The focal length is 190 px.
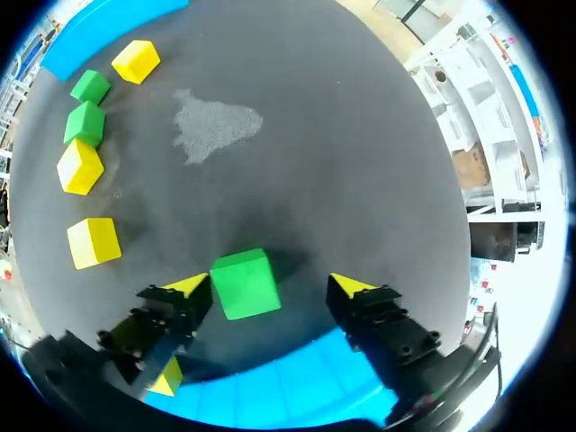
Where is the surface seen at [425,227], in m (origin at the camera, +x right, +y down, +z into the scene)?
(0.130, 0.015, 0.129)

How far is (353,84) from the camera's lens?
12.6cm

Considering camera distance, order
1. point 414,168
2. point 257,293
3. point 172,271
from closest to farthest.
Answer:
point 257,293, point 172,271, point 414,168

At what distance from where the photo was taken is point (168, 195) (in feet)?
0.354

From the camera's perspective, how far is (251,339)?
0.110 meters

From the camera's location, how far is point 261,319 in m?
0.112

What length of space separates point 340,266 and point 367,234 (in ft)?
0.097

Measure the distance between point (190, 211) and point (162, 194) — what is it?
24 mm

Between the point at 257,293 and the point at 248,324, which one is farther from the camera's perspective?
the point at 248,324

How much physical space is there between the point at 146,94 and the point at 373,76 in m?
0.202

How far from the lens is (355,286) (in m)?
0.083

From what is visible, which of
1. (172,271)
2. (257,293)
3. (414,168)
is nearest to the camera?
(257,293)

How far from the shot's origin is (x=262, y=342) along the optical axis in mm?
111

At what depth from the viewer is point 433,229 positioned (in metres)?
0.131

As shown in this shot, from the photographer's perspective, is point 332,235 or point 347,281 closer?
point 347,281

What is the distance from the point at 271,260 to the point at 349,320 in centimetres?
5.9

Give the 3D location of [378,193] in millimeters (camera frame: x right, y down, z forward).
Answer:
(74, -12, 124)

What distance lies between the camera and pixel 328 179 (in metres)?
0.120

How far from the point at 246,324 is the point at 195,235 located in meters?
0.068

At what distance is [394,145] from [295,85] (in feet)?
0.302

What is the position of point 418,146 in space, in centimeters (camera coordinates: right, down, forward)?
(13.1, -5.9, 13.2)

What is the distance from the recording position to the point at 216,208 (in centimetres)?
11.1

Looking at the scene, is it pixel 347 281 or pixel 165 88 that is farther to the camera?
pixel 165 88
